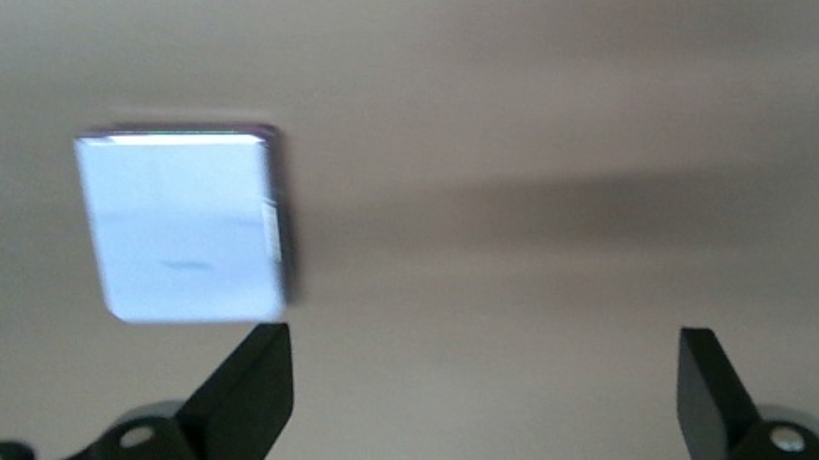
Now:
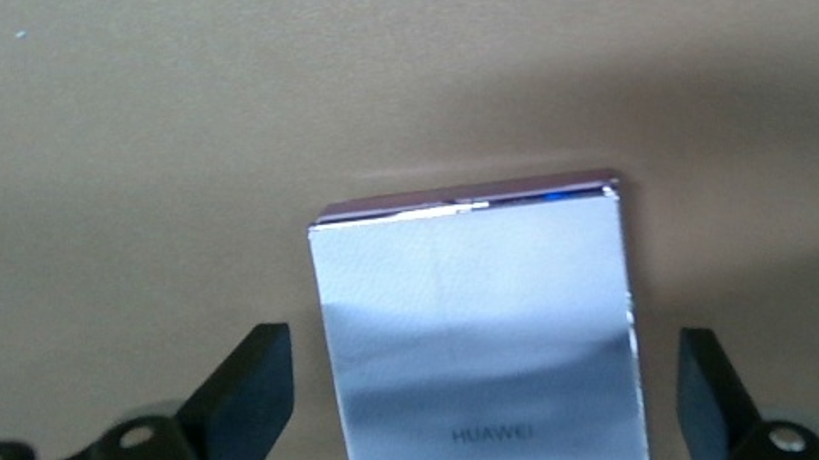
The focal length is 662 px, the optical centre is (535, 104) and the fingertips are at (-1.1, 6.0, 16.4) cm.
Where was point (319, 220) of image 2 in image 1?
[88, 135]
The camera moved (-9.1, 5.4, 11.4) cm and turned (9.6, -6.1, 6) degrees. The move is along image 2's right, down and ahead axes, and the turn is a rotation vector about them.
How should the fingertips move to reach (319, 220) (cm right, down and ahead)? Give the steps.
Same point in image 1: (88, 135)
Lens distortion: small
Without the rotation = (88, 135) rotated by (-9.6, 6.1, -6) degrees = (185, 284)
Disparity in x = 185 - 319 = -134 px
Pixels from centre = 185 - 535 = -350 px
Depth = (focal length * move right - pixels from centre * move ahead) / disparity = (662 * (-9.1) - (-350) * 11.4) / (-134) = (-6024.2 - (-3990)) / (-134) = -2034.2 / (-134) = 15.2 cm
Right of the camera = (x - centre x) * depth / focal length = (319 - 535) * 15.2 / 662 = -5.0 cm
Down from the camera = (y - centre y) * depth / focal length = (220 - 104) * 15.2 / 662 = 2.7 cm
Offset = (right, down, depth) - fingertips = (-5.0, 2.7, 15.2) - (-1.1, 6.0, 16.4) = (-3.9, -3.3, -1.2) cm
Between the fingers? no
